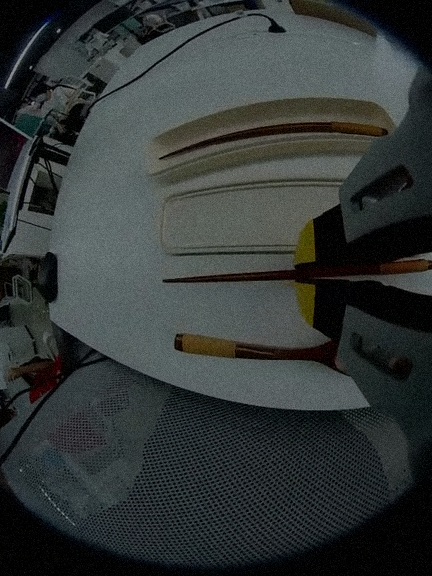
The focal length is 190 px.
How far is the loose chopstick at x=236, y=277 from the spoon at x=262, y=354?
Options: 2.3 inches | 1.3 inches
2.3 inches
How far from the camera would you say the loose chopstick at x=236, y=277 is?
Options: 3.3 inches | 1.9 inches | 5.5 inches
5.5 inches
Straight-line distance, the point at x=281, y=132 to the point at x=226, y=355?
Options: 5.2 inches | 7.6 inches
7.6 inches
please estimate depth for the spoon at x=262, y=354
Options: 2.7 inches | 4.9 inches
4.9 inches
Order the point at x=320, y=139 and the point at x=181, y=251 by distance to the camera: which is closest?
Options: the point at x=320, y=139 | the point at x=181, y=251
the point at x=320, y=139
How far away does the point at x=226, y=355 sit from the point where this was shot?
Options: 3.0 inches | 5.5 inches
5.5 inches
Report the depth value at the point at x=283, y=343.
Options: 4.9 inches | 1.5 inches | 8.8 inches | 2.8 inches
4.9 inches
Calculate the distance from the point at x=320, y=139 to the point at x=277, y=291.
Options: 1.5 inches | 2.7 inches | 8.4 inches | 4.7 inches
4.7 inches
